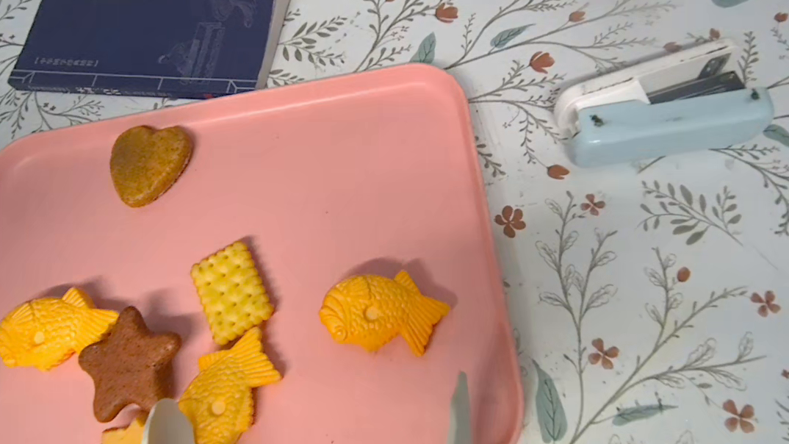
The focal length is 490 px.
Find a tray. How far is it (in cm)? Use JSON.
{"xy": [333, 170], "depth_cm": 29.3}
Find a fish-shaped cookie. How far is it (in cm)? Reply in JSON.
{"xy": [372, 309], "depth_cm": 24.2}
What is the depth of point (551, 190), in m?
0.277
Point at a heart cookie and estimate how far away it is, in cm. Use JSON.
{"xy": [152, 152], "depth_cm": 29.9}
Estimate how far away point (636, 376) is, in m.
0.236
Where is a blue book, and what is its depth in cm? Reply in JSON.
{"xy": [162, 8], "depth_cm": 34.5}
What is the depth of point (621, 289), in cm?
25.2
